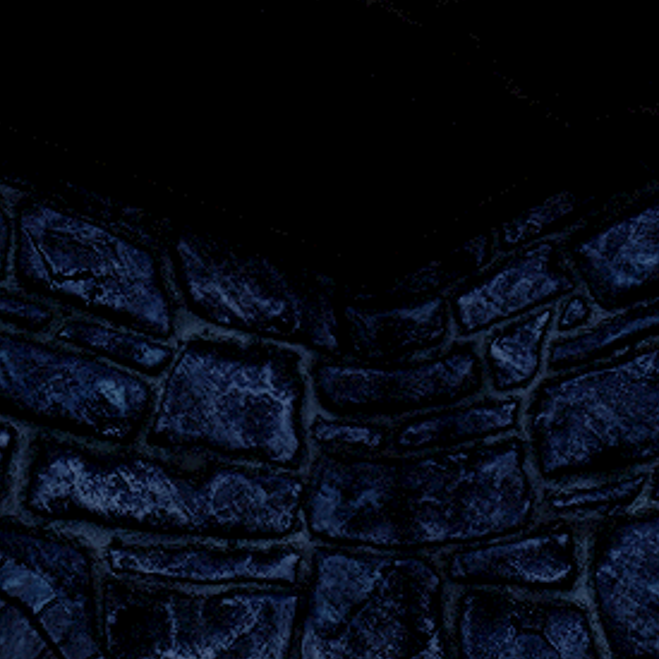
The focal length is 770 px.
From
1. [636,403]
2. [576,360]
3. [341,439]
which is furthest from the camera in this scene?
[341,439]

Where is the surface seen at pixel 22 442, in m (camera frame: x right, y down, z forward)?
(-1.20, 0.43, 3.01)

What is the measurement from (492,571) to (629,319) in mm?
1342

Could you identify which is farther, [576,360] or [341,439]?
[341,439]

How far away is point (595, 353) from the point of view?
3.53 metres

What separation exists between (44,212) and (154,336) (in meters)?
0.74

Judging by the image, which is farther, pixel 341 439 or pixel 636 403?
pixel 341 439

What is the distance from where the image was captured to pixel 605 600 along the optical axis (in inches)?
128

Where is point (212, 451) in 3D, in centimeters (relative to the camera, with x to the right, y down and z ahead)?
(-54, 55, 357)

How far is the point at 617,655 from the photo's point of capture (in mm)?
3160

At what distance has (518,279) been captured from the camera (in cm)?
398

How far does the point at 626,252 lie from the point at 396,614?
81.2 inches

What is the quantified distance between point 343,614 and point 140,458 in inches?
50.0

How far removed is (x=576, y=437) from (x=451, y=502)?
0.78 metres

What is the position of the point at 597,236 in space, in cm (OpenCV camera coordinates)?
(129, -46, 366)

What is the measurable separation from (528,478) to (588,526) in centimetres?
37

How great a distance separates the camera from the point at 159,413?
3454mm

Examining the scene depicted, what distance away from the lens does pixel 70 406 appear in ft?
10.5

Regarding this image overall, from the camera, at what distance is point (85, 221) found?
11.6ft

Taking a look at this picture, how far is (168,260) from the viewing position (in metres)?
3.77

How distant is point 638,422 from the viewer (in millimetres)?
3301

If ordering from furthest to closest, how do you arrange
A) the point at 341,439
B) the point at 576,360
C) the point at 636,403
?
1. the point at 341,439
2. the point at 576,360
3. the point at 636,403
